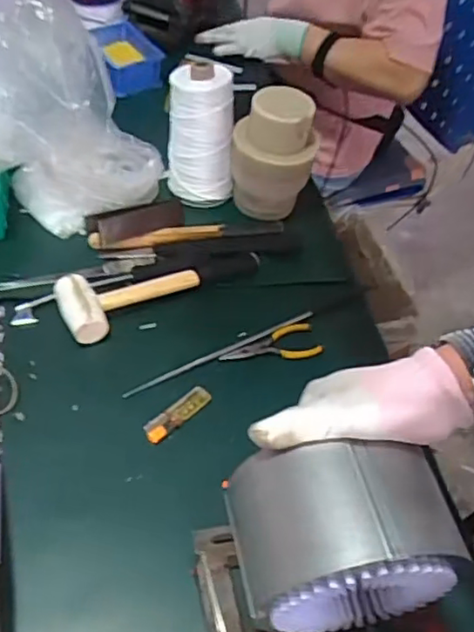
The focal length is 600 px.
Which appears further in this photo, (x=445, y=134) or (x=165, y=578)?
(x=445, y=134)

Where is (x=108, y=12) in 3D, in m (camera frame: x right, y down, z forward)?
(-0.278, -0.631, 1.363)

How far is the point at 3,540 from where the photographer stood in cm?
53.7

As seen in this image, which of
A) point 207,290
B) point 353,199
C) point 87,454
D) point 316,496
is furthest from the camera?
point 353,199

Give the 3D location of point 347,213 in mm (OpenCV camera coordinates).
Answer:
(250, -228, 1472)

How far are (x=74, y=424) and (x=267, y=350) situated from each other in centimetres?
24.4

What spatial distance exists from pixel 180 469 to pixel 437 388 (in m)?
0.307

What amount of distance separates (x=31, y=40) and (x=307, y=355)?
1.539 ft

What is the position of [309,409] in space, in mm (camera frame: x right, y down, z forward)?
(49, 65, 412)

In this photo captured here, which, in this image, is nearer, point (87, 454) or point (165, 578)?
point (165, 578)

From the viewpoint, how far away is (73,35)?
2.795 feet

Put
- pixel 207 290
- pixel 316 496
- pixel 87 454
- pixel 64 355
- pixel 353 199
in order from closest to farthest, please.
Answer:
pixel 316 496
pixel 87 454
pixel 64 355
pixel 207 290
pixel 353 199

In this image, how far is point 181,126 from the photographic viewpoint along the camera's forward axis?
0.844 metres

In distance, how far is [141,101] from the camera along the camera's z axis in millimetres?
1081

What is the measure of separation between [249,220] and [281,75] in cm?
57.1

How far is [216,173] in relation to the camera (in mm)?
873

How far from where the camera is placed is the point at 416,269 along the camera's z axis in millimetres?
2072

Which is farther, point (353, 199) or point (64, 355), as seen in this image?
point (353, 199)

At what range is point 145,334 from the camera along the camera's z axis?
72.8 centimetres

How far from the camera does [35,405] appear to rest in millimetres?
644

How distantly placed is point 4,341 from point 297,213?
1.475 ft

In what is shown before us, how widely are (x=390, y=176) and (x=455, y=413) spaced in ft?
3.994

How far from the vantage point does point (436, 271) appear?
2.099 metres
